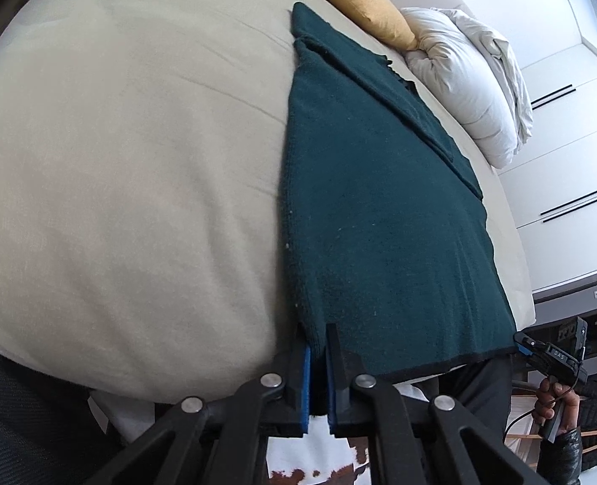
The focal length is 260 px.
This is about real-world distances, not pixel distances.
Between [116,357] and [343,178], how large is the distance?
17.0 cm

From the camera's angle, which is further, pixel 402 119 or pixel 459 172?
pixel 459 172

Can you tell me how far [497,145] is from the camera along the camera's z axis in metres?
0.70

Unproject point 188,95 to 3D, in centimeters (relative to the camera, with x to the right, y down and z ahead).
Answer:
(-6.7, -9.0, 12.8)

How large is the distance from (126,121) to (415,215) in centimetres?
23.1

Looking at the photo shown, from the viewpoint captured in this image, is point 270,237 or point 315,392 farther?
point 270,237

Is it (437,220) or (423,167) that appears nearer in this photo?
(437,220)

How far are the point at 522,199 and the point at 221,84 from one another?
2.08 m

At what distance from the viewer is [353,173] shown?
7.36 inches

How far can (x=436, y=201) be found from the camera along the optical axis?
265mm

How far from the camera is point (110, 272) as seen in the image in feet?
0.26

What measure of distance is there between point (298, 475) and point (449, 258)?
0.775 feet

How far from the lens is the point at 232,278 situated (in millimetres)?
111

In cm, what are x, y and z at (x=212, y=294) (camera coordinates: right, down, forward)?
(-3.6, 2.1, 10.3)

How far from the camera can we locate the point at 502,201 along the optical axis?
783mm

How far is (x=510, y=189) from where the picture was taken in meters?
1.42

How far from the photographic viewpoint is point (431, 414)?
55 mm

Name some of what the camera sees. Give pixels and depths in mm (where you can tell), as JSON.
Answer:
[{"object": "beige bed", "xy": [124, 181], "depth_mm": 95}, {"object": "yellow cushion", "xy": [368, 9]}, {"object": "dark green knitted garment", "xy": [380, 207], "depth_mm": 190}, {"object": "white duvet", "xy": [469, 81], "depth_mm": 527}]
